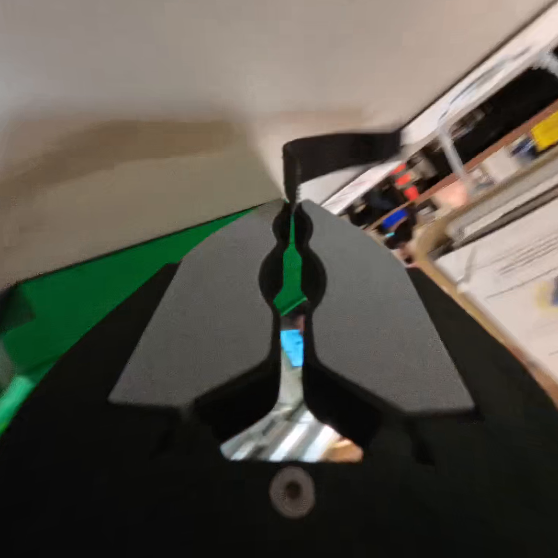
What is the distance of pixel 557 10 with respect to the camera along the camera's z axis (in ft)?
1.098

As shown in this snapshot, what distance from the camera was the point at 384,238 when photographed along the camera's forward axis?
466.6 cm

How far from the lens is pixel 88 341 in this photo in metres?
0.080

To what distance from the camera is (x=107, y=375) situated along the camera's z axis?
0.074m

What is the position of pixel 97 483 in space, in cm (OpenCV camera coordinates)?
(-2.4, 2.6, 5.7)

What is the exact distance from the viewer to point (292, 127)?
247 millimetres

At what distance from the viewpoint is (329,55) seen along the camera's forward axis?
18.5 cm

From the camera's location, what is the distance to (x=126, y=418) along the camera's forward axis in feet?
0.223

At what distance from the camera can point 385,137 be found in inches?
9.28

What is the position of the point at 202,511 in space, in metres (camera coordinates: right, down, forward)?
(-0.009, 0.028, 0.054)

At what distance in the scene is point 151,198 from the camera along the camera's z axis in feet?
0.747
